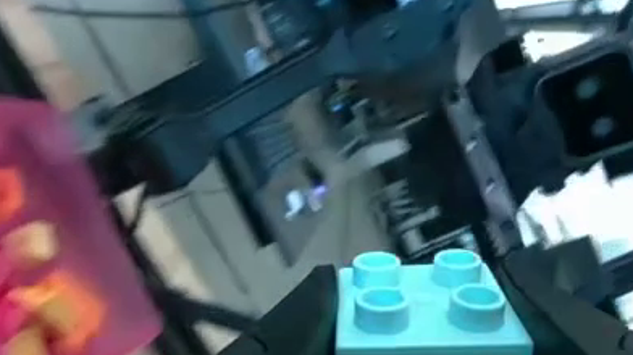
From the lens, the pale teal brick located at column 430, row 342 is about 8.0cm away.
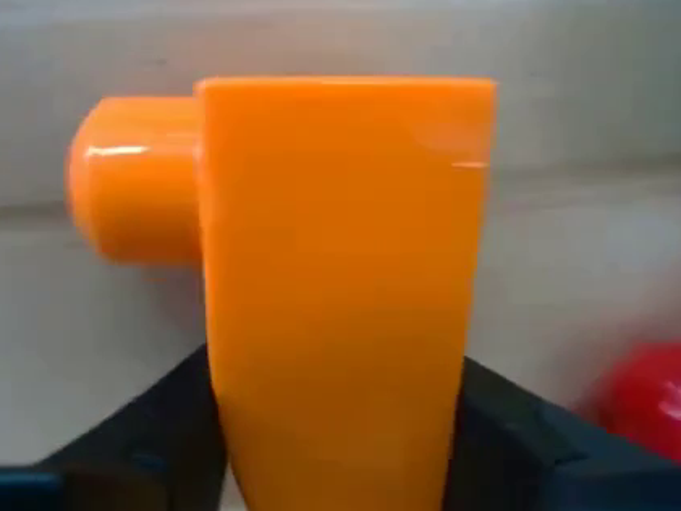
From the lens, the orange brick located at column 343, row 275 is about 7.2cm away.
